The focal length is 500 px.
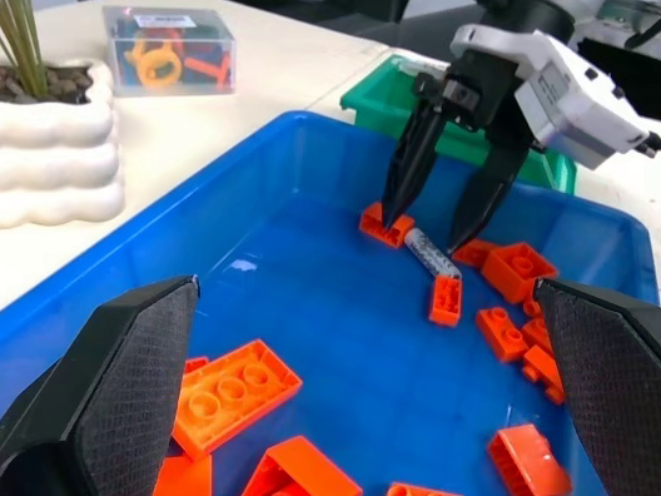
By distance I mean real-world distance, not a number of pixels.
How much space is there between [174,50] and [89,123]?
0.223m

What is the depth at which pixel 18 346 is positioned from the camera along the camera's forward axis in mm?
170

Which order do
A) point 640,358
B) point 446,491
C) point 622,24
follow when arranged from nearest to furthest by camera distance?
point 640,358
point 446,491
point 622,24

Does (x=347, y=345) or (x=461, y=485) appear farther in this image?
(x=347, y=345)

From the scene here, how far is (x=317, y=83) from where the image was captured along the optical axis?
1.828ft

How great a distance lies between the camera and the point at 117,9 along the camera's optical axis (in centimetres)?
49.7

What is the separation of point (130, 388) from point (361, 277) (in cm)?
23.2

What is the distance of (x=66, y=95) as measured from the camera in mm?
287

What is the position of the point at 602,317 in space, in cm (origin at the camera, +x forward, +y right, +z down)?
(7.9, 4.4, 1.1)

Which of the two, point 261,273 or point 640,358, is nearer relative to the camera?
point 640,358

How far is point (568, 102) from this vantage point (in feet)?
0.662

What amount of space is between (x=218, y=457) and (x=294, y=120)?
0.216 m

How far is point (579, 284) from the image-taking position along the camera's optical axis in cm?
9.3

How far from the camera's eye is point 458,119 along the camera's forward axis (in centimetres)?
26.9

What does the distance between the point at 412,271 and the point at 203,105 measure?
0.923 ft

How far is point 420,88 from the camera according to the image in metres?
0.279

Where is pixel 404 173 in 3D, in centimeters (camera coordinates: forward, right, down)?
(28.2, 4.2, -4.2)

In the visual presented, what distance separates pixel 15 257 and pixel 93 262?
12.1 centimetres

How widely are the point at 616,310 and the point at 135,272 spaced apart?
194mm

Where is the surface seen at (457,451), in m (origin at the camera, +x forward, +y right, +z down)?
(0.214, 0.055, 0.089)

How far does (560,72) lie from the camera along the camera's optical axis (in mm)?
209

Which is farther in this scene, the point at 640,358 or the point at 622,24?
the point at 622,24

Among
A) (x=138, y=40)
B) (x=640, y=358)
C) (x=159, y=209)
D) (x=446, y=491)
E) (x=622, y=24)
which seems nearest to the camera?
(x=640, y=358)
